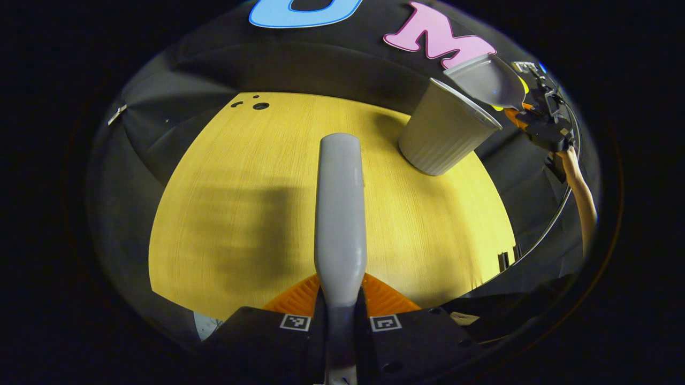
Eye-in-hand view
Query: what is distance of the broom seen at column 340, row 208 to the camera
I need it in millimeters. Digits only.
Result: 111
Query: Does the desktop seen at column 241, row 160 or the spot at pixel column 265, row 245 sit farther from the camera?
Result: desktop seen at column 241, row 160
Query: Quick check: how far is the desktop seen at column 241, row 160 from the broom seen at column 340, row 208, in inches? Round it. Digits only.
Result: 14
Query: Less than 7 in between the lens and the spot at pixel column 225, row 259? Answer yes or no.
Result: no
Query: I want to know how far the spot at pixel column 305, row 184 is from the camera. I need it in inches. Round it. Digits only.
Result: 14
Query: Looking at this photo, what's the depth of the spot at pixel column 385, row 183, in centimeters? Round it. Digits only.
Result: 41
